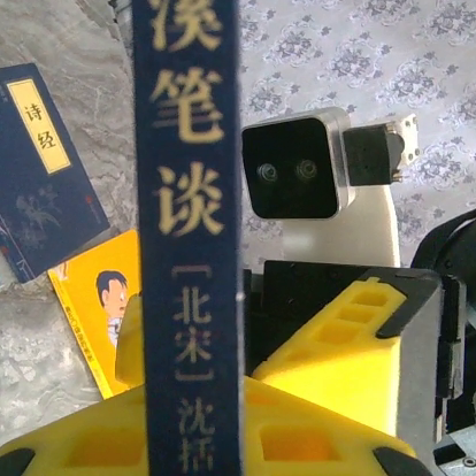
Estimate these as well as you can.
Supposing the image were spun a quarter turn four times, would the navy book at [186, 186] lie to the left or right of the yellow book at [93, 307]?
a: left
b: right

b

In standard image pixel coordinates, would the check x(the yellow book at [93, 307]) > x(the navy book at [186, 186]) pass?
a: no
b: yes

a

